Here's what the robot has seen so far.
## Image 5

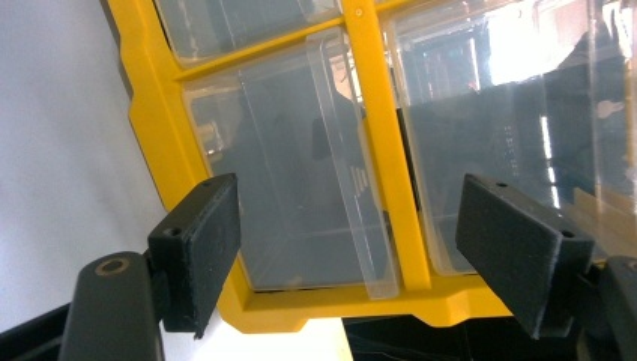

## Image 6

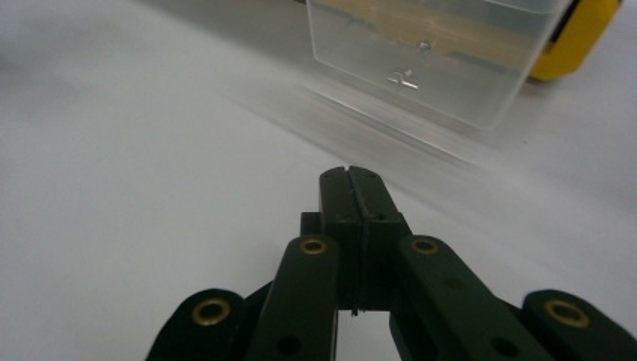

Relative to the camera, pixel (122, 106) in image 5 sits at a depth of 15 cm.
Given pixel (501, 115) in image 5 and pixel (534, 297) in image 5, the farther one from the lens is pixel (501, 115) in image 5.
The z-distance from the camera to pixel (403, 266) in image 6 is 7 cm.
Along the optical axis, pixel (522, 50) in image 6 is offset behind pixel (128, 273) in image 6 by 3 cm.
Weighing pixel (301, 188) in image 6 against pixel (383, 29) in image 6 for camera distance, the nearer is pixel (301, 188) in image 6.
